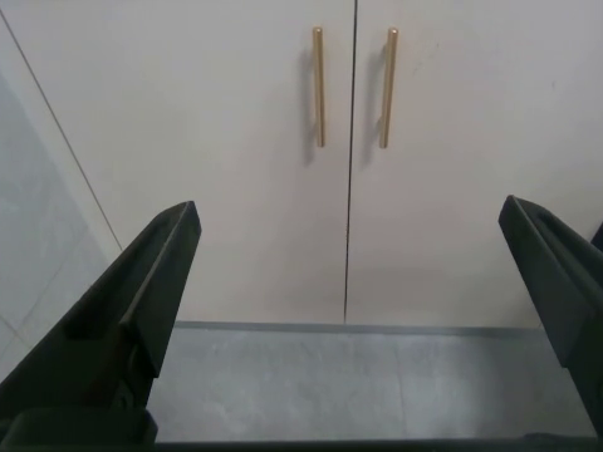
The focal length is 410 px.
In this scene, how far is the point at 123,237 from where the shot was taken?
691 millimetres

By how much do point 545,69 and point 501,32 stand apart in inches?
2.92

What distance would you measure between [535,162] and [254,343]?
0.682 meters

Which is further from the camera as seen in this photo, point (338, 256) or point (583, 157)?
point (338, 256)

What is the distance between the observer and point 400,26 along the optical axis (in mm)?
431

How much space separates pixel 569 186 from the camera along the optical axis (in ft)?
1.840

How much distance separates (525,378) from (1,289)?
0.950 meters

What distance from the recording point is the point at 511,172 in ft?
1.806

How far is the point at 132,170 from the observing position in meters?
0.591

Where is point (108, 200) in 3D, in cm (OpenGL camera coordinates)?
(-29.3, 3.9, -63.6)

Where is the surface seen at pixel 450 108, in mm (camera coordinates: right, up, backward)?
(181, 143, -491)

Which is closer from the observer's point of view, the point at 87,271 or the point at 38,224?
the point at 38,224

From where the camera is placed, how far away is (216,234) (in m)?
0.669

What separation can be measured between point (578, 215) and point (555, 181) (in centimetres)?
8.9

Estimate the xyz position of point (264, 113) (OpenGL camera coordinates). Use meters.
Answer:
(-0.046, 0.139, -0.512)

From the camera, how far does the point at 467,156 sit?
0.537 metres

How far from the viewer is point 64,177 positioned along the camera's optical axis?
0.615 metres

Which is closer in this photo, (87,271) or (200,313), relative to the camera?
(87,271)

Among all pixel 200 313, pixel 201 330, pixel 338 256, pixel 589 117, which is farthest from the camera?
pixel 201 330

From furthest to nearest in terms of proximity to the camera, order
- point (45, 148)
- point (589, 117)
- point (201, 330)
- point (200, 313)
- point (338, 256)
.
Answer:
point (201, 330) → point (200, 313) → point (338, 256) → point (45, 148) → point (589, 117)

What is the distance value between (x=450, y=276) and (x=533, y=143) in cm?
28.0

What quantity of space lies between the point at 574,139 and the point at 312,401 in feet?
2.170

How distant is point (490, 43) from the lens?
435 mm
